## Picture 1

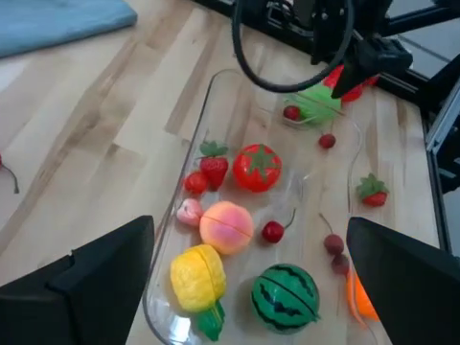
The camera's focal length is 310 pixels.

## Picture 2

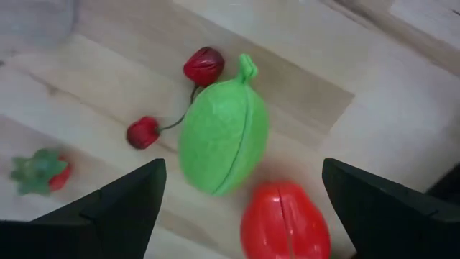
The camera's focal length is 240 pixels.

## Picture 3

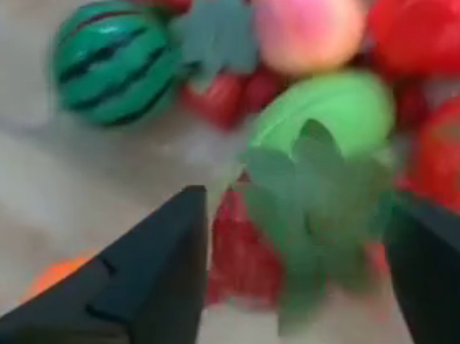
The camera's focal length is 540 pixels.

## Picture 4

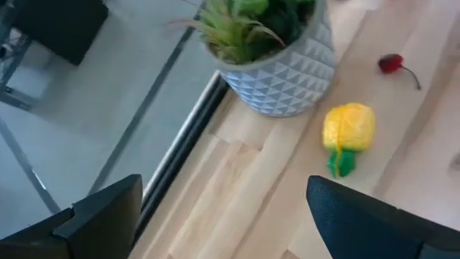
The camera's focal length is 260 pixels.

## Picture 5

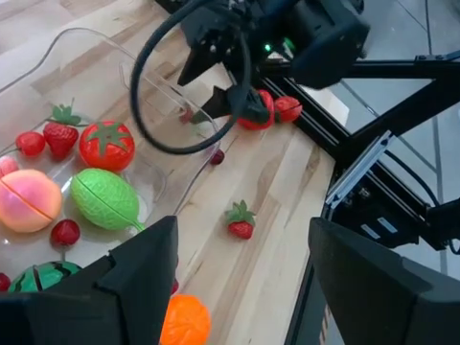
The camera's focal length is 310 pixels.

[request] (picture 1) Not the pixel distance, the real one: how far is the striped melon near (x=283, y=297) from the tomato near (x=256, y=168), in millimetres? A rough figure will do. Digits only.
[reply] 134
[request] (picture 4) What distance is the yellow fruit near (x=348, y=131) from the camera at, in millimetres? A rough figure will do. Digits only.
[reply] 268
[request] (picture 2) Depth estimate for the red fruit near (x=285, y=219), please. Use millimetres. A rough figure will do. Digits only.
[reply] 141
